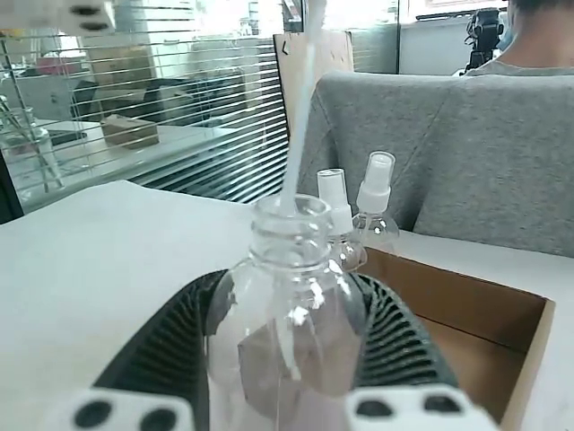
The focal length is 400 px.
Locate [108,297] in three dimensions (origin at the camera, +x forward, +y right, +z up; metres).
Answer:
(0.388, -0.177, -0.078)

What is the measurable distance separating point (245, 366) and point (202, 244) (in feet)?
1.244

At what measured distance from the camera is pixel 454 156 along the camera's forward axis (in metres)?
0.436

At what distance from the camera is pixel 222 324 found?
0.107 metres

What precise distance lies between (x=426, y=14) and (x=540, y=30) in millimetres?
2263

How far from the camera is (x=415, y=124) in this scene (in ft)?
1.454

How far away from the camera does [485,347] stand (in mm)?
303

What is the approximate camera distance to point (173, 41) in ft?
3.361

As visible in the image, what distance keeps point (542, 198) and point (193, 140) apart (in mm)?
907

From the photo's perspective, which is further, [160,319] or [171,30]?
[171,30]

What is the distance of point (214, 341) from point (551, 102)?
0.390 m

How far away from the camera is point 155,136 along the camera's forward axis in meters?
1.007

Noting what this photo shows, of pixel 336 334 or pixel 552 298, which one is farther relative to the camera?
pixel 552 298

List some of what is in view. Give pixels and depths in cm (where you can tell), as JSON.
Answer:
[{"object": "box", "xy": [466, 305], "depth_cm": 31.1}, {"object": "clear bottle", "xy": [287, 314]}]

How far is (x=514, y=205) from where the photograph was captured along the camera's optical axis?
1.376 feet

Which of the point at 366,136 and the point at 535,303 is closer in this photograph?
the point at 535,303

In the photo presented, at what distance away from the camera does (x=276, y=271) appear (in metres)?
0.105

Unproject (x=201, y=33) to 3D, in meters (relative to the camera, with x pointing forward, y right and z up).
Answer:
(1.096, -0.249, 0.491)
